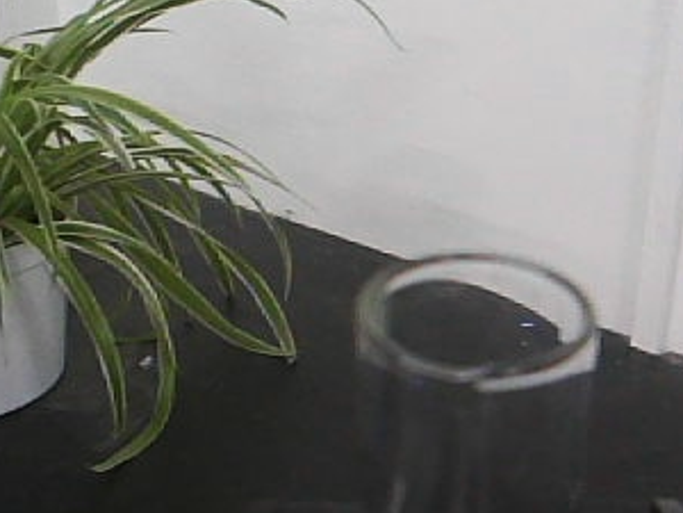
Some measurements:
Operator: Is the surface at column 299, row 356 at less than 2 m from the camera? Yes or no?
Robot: Yes.
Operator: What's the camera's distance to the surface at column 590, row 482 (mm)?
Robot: Roughly 727 mm.
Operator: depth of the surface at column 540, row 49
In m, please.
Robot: Roughly 0.881 m.
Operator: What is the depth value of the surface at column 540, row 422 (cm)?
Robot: Roughly 9.2 cm.
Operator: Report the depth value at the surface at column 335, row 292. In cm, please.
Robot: Roughly 97.9 cm.
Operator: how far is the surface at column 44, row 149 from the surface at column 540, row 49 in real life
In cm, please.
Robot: Roughly 38.3 cm.
